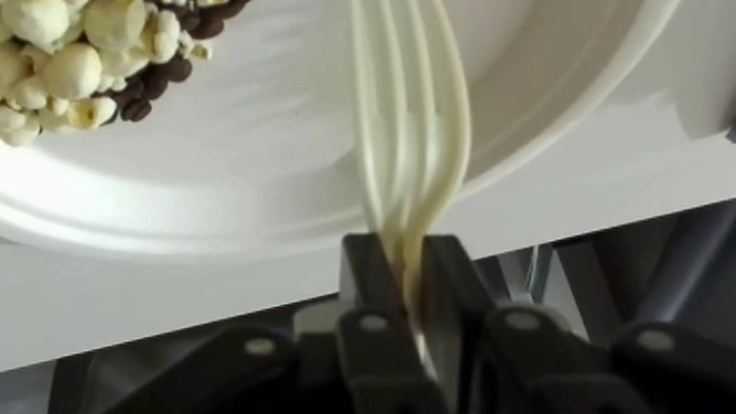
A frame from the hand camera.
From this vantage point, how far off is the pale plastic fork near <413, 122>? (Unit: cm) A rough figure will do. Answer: It's 18 cm away.
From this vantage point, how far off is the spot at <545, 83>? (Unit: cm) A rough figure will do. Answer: It's 25 cm away.
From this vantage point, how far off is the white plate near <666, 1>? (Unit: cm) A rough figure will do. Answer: It's 22 cm away.
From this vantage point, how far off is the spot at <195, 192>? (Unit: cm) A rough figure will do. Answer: It's 28 cm away.
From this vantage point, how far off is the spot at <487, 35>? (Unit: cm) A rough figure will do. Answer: It's 24 cm away.
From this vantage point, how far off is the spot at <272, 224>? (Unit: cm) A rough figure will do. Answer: It's 29 cm away.
